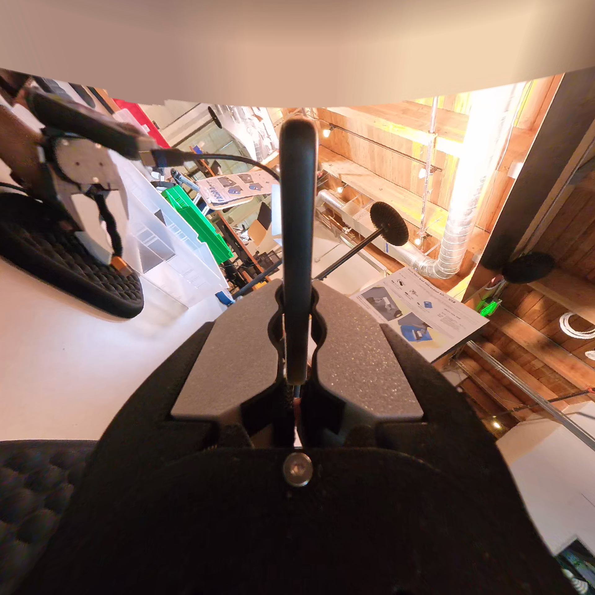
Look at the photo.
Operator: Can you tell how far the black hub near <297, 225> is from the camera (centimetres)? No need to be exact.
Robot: Depth: 9 cm.
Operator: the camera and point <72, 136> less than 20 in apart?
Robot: yes
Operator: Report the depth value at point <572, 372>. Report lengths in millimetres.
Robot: The depth is 3210 mm.
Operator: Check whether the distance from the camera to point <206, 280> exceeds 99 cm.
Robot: no
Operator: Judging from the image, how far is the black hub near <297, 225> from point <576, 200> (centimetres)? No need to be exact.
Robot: That's roughly 334 cm.
